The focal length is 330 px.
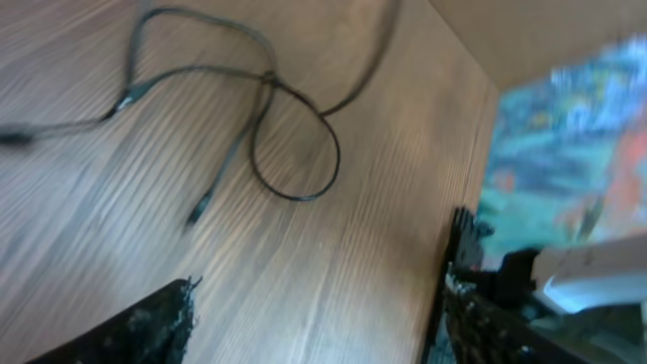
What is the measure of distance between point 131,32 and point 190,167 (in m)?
0.161

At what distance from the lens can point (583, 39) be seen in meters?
0.687

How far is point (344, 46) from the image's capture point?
543 millimetres

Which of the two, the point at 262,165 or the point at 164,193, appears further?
the point at 262,165

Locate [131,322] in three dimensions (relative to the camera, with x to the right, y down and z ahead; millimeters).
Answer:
(-39, 28, 66)

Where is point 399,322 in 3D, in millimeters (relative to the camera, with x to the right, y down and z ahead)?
(110, 204, 479)

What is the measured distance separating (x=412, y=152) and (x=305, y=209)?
9.94 inches

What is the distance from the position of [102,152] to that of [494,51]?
817 millimetres

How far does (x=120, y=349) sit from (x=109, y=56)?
1.222ft

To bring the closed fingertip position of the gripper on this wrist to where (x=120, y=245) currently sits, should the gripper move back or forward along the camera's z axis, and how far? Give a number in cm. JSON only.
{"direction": "forward", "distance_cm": 21.3}

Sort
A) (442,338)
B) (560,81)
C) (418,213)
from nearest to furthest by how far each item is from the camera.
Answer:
(442,338) < (418,213) < (560,81)

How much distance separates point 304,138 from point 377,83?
0.198 metres

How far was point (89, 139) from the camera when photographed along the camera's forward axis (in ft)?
1.029

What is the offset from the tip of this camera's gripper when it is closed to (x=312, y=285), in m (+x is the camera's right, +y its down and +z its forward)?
(-0.014, 0.095, 0.317)

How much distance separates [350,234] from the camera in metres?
0.463

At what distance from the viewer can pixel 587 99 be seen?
2.561ft

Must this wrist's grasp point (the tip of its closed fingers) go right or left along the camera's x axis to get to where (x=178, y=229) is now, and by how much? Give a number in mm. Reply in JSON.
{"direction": "left", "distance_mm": 151}

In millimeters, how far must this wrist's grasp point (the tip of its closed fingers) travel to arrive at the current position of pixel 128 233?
289

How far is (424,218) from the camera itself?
558 mm

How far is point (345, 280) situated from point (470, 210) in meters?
0.311

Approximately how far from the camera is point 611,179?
3.036 feet

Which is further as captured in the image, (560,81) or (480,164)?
(560,81)

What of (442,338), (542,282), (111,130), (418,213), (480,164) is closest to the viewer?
(111,130)

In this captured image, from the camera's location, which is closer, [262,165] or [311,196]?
[262,165]

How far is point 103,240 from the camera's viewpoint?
0.302 metres

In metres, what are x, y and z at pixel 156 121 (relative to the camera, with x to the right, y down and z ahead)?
(-0.181, -0.066, 0.352)

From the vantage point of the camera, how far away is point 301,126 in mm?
458
